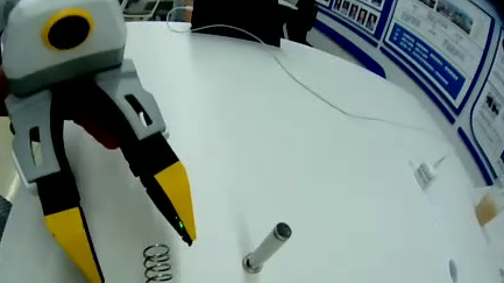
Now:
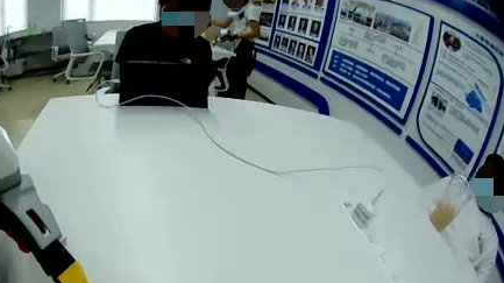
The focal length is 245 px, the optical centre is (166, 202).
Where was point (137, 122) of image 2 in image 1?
[212, 50]
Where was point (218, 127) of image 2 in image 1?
[293, 65]
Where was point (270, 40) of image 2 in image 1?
[331, 0]
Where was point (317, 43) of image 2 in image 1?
[379, 12]
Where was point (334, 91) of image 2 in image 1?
[393, 64]
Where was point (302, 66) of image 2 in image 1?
[362, 32]
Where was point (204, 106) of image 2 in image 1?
[277, 45]
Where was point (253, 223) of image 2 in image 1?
[334, 154]
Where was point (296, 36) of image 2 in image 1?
[357, 1]
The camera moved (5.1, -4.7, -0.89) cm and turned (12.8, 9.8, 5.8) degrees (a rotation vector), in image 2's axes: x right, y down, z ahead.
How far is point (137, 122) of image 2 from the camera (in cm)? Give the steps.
Match in image 1: (212, 50)
Lens distortion: too large to triangulate
Depth by eye ~ 49.9 cm
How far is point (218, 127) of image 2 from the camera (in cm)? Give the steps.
Match in image 1: (293, 65)
Lens distortion: too large to triangulate
Depth by eye ~ 51.9 cm
